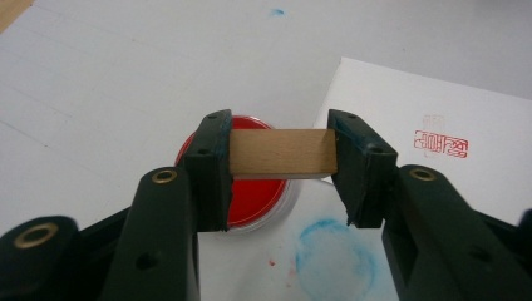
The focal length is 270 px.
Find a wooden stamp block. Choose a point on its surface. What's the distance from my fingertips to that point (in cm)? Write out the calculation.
Where the fingertips would meet: at (278, 138), depth ≈ 10.8 cm
Wooden stamp block: at (282, 153), depth ≈ 10.0 cm
Ahead = object depth - fingertip depth = 10.0 - 10.8 = -0.8 cm
Right of the fingertips ≈ 0.1 cm
Down from the fingertips ≈ 0.6 cm
Total distance = sqrt(ahead^2 + right^2 + down^2) = sqrt((-0.8)^2 + 0.1^2 + 0.6^2) = 1.0 cm
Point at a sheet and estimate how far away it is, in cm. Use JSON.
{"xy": [432, 94], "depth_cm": 19.3}
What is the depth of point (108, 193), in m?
0.198
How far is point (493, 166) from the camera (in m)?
0.169
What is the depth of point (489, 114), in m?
0.182
